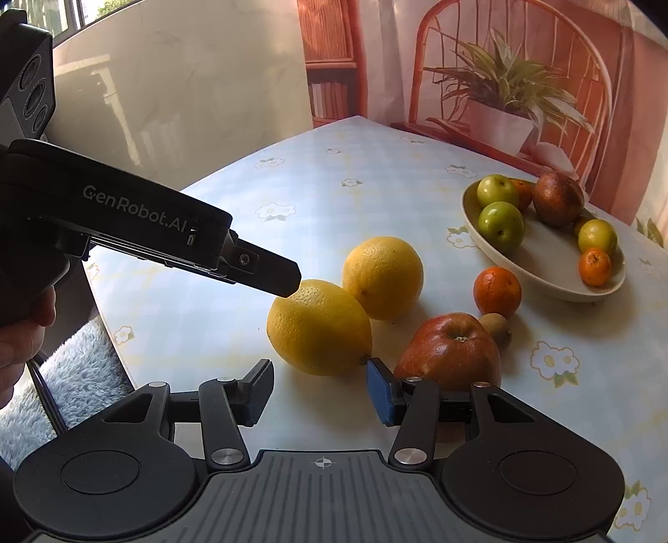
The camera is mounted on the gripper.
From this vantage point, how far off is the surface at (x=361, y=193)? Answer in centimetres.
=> 35.1
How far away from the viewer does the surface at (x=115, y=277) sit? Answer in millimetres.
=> 290
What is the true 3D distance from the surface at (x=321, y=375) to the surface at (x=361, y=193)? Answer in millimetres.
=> 242
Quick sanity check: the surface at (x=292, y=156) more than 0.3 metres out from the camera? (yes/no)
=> yes
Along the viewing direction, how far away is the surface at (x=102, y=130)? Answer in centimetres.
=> 78.5
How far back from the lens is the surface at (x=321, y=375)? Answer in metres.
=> 0.179
